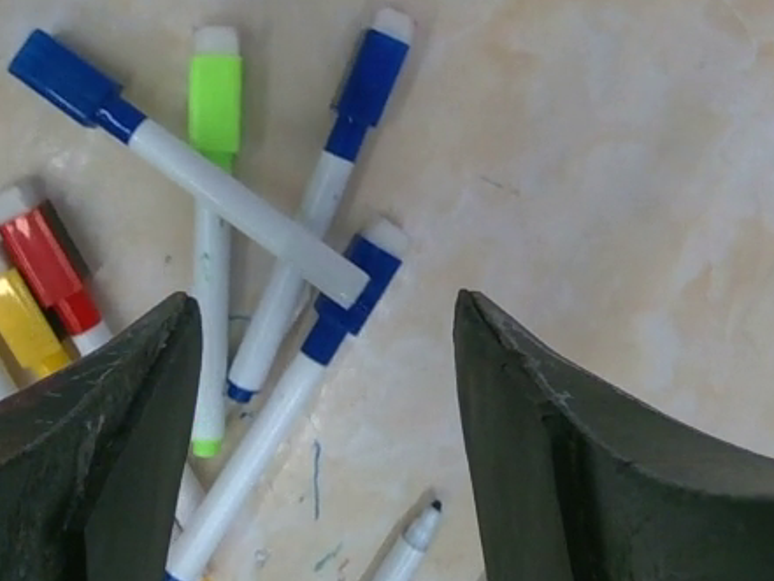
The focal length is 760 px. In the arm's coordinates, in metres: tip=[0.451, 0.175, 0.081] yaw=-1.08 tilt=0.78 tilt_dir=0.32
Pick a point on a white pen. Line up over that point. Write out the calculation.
White pen: at (81, 92)
Spot straight below the gripper: (304, 275)
Error right in the picture: about -0.052 m
Error up in the picture: about 0.043 m
Picture right, in the arm's axes = (cos(yaw), sin(yaw)) = (cos(-1.08), sin(-1.08)) = (0.471, -0.882)
Picture up, in the arm's axes = (-sin(yaw), cos(yaw)) = (0.882, 0.471)
Move = error right * picture right + error up * picture up = -0.052 * (0.471, -0.882) + 0.043 * (0.882, 0.471) = (0.013, 0.066) m
Target = tip + move = (0.451, 0.175) + (0.013, 0.066) = (0.464, 0.241) m
Length of the move = sqrt(0.013^2 + 0.066^2) = 0.067 m
Already lined up (within 0.02 m)? 0.067 >= 0.02, so no
